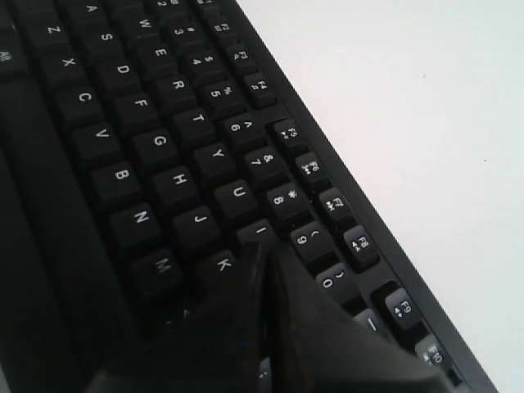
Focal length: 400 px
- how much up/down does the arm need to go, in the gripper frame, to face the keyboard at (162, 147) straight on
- 1.2 inches up
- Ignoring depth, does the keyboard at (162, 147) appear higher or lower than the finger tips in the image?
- higher
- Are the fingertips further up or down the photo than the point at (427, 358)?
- up
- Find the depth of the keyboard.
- 6.3 inches
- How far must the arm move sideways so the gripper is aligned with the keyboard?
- 1.6 inches left
